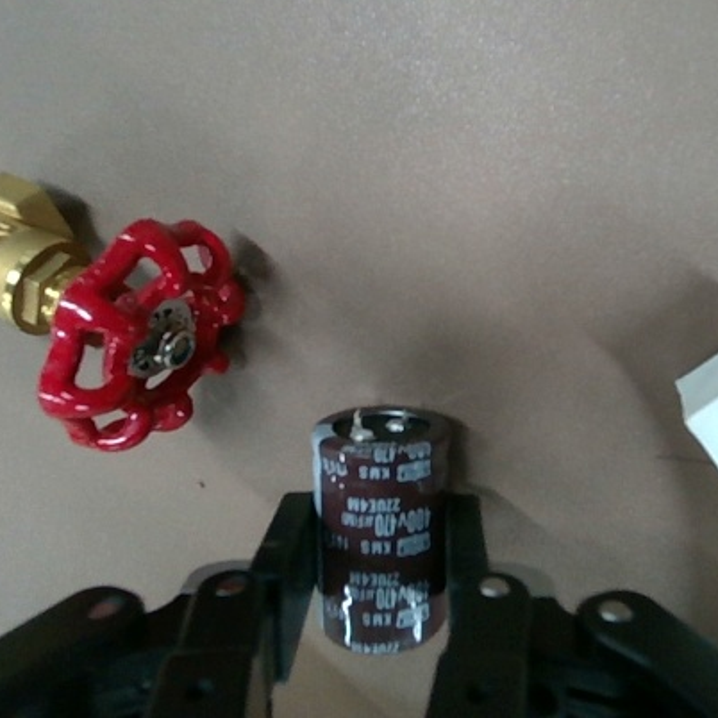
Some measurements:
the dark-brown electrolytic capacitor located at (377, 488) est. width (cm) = 2.7
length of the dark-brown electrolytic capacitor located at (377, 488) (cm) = 5.2
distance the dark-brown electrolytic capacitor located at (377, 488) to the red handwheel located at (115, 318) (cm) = 6.1
